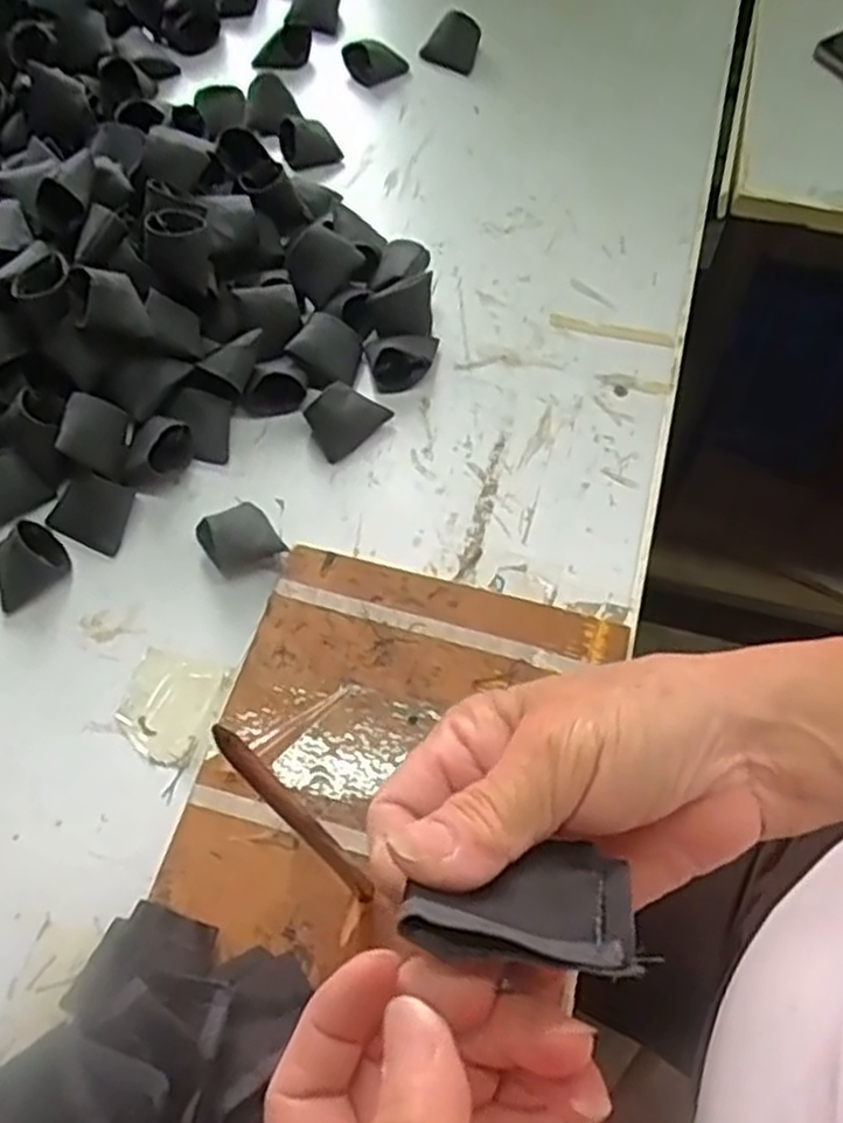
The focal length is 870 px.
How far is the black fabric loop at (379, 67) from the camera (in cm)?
63.8
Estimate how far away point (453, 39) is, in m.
0.62
